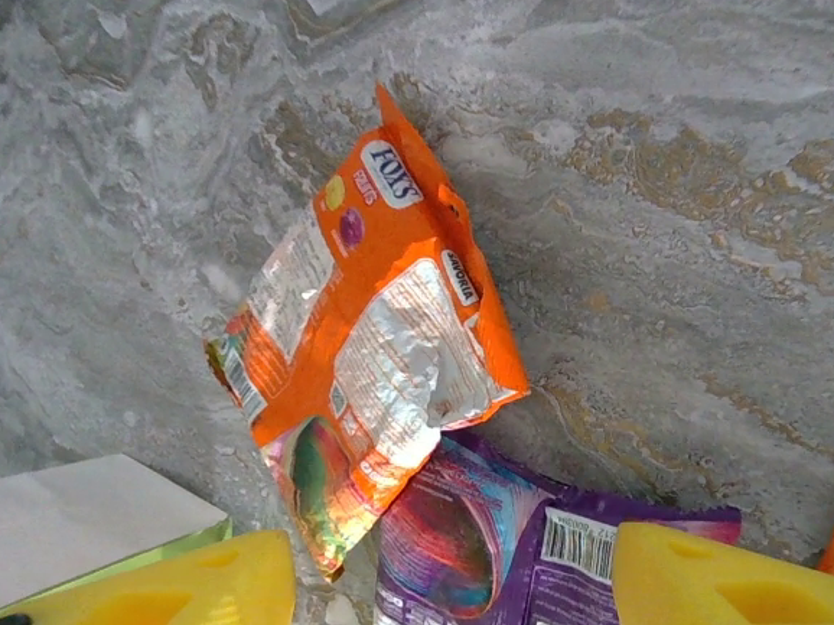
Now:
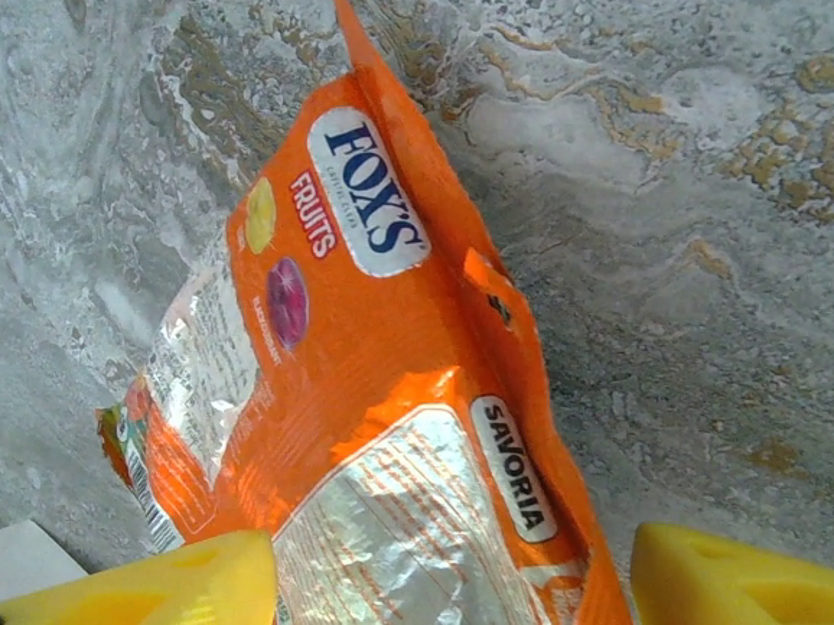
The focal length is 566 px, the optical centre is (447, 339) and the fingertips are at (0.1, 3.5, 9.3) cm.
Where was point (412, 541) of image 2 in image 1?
[413, 330]
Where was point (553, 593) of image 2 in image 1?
[478, 329]
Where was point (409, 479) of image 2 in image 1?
[412, 300]
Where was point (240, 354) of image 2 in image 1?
[322, 260]
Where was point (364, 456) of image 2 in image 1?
[391, 287]
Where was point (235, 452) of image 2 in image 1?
[314, 319]
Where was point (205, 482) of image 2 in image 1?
[285, 360]
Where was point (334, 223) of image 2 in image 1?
[376, 189]
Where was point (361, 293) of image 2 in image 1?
[390, 216]
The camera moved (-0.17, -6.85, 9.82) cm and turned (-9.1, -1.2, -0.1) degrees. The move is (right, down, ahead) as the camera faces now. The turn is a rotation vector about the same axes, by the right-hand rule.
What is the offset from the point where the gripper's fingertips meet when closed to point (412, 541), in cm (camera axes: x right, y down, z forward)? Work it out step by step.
Match in image 1: (413, 330)
Lens distortion: small
With the camera's turn undone = (413, 330) rotated by (9.1, 1.2, 0.1) degrees = (425, 239)
Shift in y = 239 - 541 = -302 px
Pixels from centre = 239 - 339 = -100 px
Depth = (focal length * move down - pixels from centre * move ahead) / shift = (566 * (-6.85) - (-100) * 9.82) / (-302) = (-3877.1 - (-982)) / (-302) = -2895.1 / (-302) = 9.6 cm
Right of the camera = (x - centre x) * depth / focal length = (412 - 447) * 9.6 / 566 = -0.6 cm
Down from the camera = (y - centre y) * depth / focal length = (541 - 339) * 9.6 / 566 = 3.4 cm
From the fingertips = (right, down, depth) - fingertips = (-0.6, 3.4, 9.6) - (0.1, 3.5, 9.3) = (-0.7, -0.1, 0.3) cm
Between the fingers? yes
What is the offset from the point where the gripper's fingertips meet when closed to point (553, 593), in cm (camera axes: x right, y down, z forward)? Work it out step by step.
Match in image 1: (478, 329)
Lens distortion: small
With the camera's turn undone = (478, 329) rotated by (9.1, 1.2, 0.1) degrees = (491, 238)
Shift in y = 238 - 593 = -355 px
Pixels from centre = 238 - 339 = -101 px
Depth = (focal length * move down - pixels from centre * move ahead) / shift = (566 * (-6.85) - (-101) * 9.82) / (-355) = (-3877.1 - (-991.82)) / (-355) = -2885.28 / (-355) = 8.1 cm
Right of the camera = (x - centre x) * depth / focal length = (553 - 447) * 8.1 / 566 = 1.5 cm
Down from the camera = (y - centre y) * depth / focal length = (593 - 339) * 8.1 / 566 = 3.6 cm
From the fingertips = (right, down, depth) - fingertips = (1.5, 3.6, 8.1) - (0.1, 3.5, 9.3) = (1.4, 0.1, -1.2) cm
Between the fingers? yes
